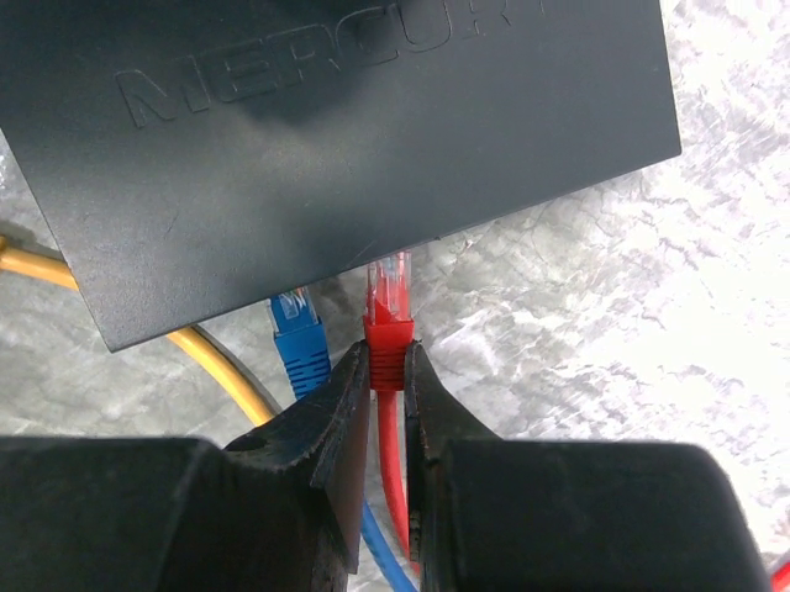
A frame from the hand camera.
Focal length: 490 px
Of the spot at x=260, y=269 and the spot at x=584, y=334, the spot at x=584, y=334 is lower.
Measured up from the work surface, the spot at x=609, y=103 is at 2.6 centimetres.
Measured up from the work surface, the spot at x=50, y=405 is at 0.0 centimetres.
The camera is 14.7 centimetres above the work surface.
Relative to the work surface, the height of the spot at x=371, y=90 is 2.7 centimetres.
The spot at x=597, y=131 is 2.6 centimetres above the work surface.
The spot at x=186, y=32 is 2.8 centimetres above the work surface.
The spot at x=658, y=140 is 2.6 centimetres above the work surface.
